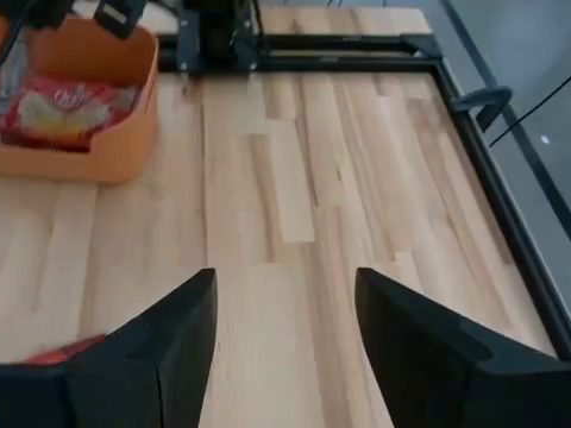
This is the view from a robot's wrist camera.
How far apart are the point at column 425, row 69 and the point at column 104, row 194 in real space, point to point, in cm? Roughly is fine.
Roughly 56 cm.

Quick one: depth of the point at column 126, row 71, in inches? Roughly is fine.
About 20 in from the camera.

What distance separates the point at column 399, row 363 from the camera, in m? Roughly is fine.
The depth is 0.08 m.

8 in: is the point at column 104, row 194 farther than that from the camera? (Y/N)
Y.

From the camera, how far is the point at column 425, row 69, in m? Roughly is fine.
Depth: 0.68 m.

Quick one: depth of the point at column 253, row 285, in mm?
445 mm, roughly.

